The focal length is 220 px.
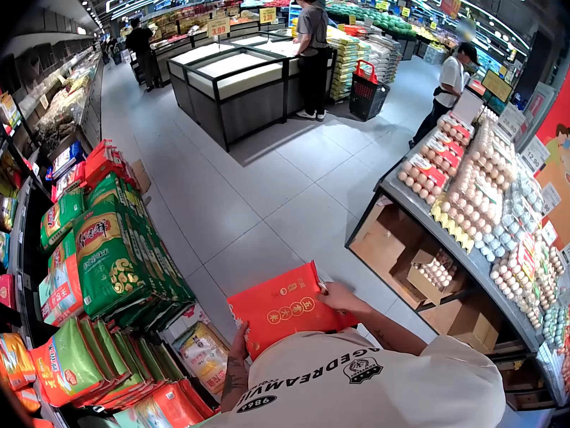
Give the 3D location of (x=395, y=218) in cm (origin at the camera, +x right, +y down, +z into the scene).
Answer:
(92.5, 3.5, 167.3)

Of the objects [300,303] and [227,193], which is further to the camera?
[227,193]

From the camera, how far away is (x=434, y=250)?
1.128m

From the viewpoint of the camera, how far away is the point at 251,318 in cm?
63.9

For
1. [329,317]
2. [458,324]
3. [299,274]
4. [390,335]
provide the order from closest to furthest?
[390,335] → [329,317] → [299,274] → [458,324]

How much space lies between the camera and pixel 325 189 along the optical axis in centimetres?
184.3

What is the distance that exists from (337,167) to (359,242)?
2.598ft

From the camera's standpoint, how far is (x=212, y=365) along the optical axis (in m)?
1.047

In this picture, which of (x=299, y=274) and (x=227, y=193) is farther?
(x=227, y=193)

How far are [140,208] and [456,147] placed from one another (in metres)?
2.303

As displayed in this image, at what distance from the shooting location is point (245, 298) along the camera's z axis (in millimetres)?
682

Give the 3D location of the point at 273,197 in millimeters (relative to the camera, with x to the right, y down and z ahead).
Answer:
(-97, -138, 1829)

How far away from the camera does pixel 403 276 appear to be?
1.296 metres

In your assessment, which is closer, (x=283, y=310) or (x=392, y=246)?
(x=283, y=310)

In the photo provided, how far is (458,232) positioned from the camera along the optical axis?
2.517 ft

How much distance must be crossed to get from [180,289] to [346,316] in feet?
3.465

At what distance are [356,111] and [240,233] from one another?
2.039 metres

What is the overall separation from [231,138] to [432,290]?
201.9 cm

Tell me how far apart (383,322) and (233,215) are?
4.988 feet

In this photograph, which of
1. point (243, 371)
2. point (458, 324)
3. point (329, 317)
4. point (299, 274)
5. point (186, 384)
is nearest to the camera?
point (243, 371)

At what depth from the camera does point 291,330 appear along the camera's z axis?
57.7 cm

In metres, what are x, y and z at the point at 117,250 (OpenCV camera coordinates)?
(-0.762, 0.160, 0.763)

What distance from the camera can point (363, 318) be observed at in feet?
1.492
